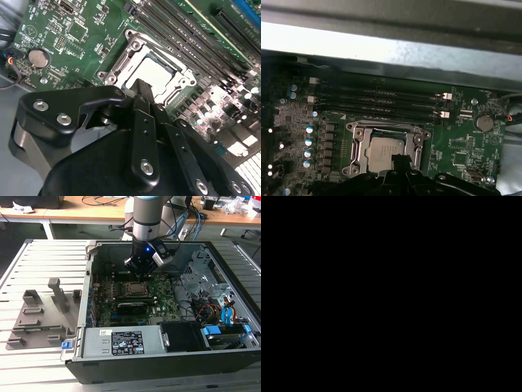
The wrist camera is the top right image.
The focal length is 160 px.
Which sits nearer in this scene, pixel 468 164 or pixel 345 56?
pixel 345 56

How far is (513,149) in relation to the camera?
0.711 feet

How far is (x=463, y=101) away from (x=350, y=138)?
0.478 feet

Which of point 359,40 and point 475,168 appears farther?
point 475,168

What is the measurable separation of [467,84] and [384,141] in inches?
4.62

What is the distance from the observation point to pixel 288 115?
194mm

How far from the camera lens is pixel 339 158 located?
198 mm

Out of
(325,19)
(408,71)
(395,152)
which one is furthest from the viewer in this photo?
(395,152)

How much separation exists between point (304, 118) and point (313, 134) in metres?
0.022

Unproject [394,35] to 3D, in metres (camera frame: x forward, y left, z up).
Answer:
(0.044, -0.001, 0.018)

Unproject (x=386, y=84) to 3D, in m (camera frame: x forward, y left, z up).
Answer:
(0.193, 0.007, 0.019)

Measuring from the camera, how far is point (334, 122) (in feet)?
0.642

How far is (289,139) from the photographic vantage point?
19.6 cm

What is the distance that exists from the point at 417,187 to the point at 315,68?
165 mm

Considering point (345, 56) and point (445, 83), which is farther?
point (445, 83)

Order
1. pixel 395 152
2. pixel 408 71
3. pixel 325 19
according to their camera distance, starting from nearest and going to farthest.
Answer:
pixel 325 19
pixel 408 71
pixel 395 152

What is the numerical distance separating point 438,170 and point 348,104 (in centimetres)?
13.9

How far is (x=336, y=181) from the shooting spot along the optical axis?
20.0cm

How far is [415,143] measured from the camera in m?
0.192

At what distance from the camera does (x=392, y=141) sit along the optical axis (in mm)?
190

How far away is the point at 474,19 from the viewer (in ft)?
0.140

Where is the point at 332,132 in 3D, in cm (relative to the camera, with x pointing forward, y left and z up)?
(19.2, 7.1, -3.9)

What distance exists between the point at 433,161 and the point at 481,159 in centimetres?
6.2
